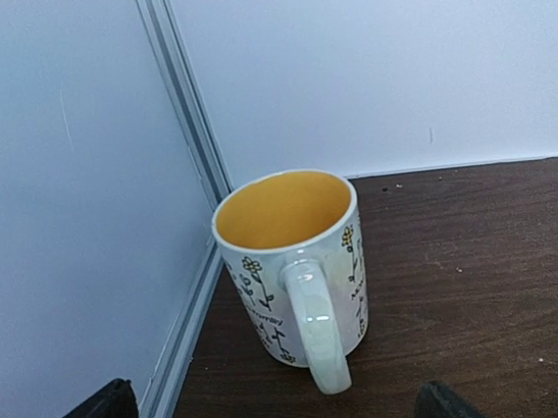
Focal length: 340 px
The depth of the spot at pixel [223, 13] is 0.39 metres.
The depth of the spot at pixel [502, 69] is 0.36 metres.
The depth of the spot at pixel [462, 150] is 0.44 metres.
